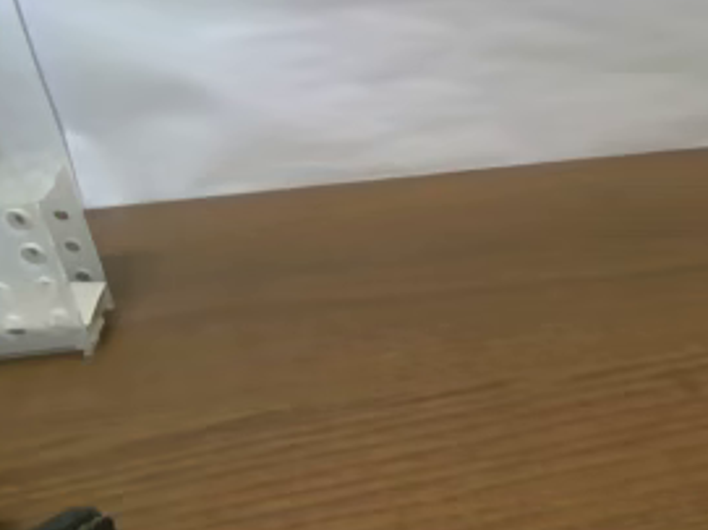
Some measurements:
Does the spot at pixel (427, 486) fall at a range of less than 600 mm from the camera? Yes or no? yes
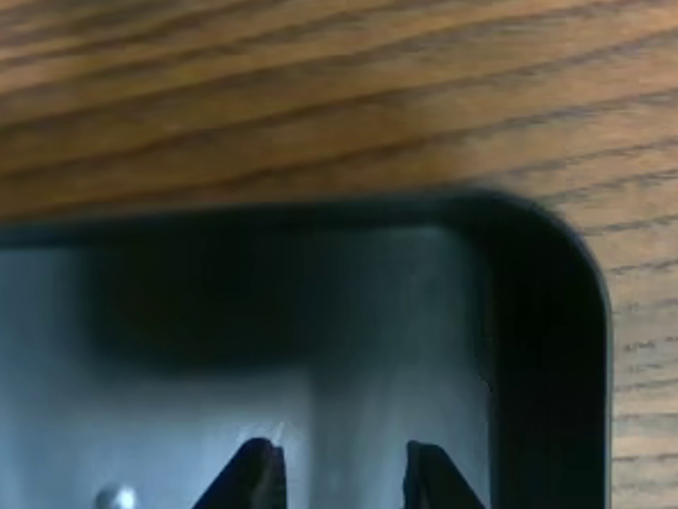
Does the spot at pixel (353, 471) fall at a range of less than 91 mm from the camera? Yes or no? no
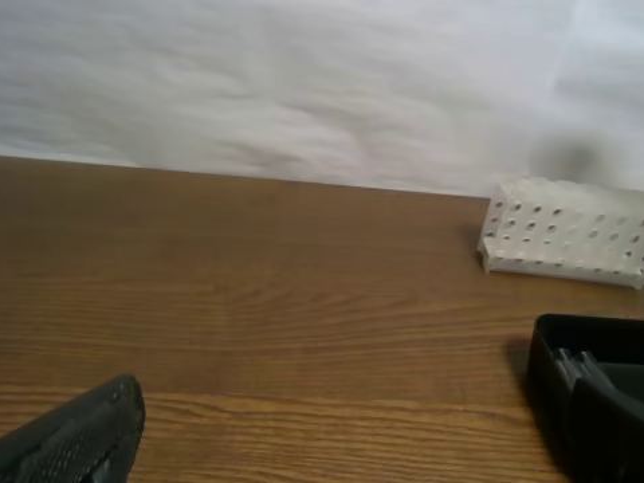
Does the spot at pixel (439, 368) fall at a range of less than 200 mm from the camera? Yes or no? no
